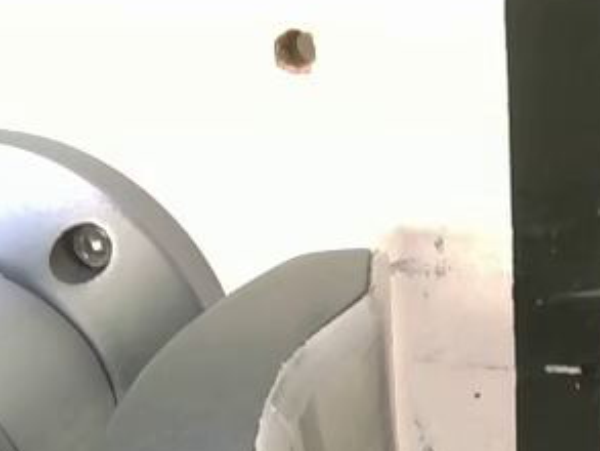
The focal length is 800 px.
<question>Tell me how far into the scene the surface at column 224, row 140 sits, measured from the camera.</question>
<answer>17.3 cm</answer>
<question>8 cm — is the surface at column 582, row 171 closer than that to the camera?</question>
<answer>no</answer>
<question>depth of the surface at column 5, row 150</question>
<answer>17.6 cm</answer>
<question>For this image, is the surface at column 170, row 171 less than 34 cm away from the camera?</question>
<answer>yes</answer>
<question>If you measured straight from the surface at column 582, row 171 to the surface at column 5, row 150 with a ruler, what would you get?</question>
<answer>11.8 cm</answer>
